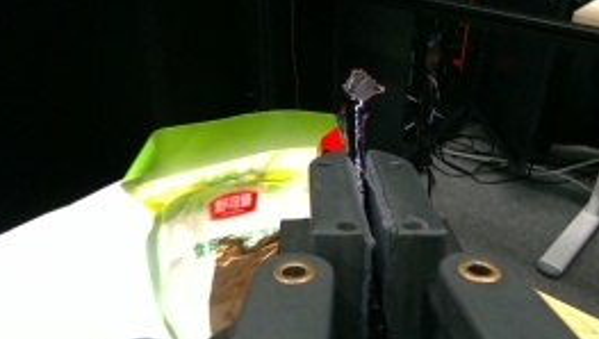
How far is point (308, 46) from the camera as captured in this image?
1580 millimetres

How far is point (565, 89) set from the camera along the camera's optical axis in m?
1.915

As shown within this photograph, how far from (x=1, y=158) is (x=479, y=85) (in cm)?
170.8

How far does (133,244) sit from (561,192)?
1700 mm

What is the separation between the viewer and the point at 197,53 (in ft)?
4.795

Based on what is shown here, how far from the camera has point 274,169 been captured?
357 mm

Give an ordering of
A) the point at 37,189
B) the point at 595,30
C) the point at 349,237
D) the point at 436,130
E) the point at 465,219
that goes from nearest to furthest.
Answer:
the point at 349,237 < the point at 595,30 < the point at 37,189 < the point at 465,219 < the point at 436,130

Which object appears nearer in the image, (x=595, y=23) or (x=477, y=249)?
(x=595, y=23)

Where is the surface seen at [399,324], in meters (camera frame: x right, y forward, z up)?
(0.016, 0.080, -0.025)

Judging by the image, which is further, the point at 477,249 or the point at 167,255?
the point at 477,249

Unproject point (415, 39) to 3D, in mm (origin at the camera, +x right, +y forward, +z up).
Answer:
(376, 1577, 419)

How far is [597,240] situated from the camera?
1545 millimetres

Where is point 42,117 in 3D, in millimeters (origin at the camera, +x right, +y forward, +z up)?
(-616, 1200, 126)

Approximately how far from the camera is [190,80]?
1477 millimetres

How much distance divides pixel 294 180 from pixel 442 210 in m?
1.429

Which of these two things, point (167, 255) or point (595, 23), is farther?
point (595, 23)

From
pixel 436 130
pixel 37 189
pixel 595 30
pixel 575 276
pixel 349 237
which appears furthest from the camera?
pixel 436 130

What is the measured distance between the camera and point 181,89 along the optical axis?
1466mm

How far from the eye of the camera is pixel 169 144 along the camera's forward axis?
1.016ft

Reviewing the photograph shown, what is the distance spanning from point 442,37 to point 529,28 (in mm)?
929

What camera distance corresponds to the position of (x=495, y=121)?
1.898 meters

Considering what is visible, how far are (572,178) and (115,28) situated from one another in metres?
1.651

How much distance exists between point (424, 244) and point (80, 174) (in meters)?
1.387
